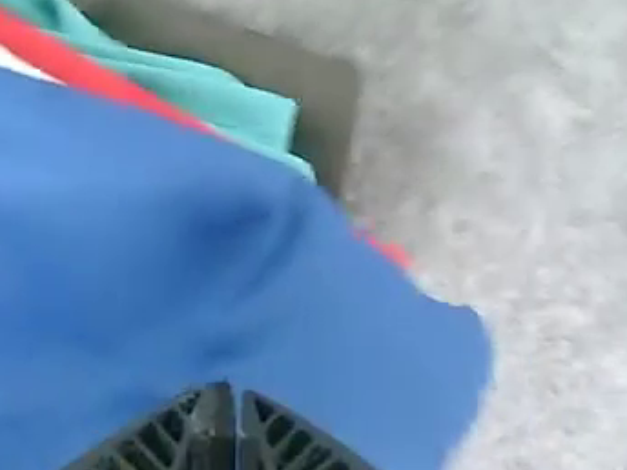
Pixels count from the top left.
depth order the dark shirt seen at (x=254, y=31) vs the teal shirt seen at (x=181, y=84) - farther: dark shirt
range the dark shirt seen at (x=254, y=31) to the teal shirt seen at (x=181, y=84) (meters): 0.047
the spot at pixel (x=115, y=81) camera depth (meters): 0.197
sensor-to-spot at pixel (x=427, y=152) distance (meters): 0.289
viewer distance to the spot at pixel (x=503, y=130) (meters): 0.300
